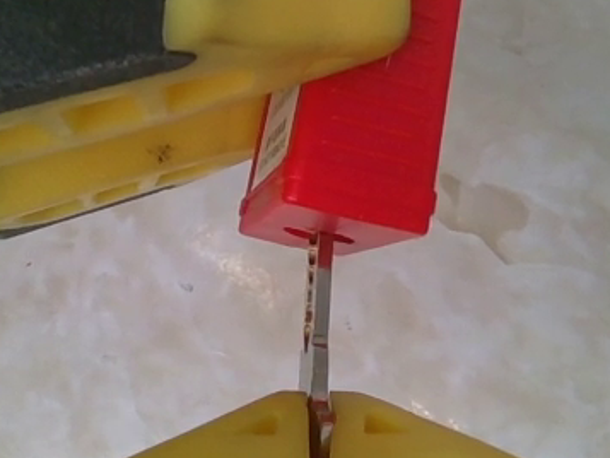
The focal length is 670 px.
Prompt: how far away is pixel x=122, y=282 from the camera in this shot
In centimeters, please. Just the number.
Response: 30.3

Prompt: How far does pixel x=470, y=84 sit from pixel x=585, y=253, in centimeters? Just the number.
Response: 8.7

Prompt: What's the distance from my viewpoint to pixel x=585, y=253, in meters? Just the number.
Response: 0.262

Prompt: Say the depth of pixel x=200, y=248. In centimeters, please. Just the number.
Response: 29.9

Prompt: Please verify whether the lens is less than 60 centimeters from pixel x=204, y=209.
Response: yep

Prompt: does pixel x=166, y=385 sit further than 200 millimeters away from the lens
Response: yep

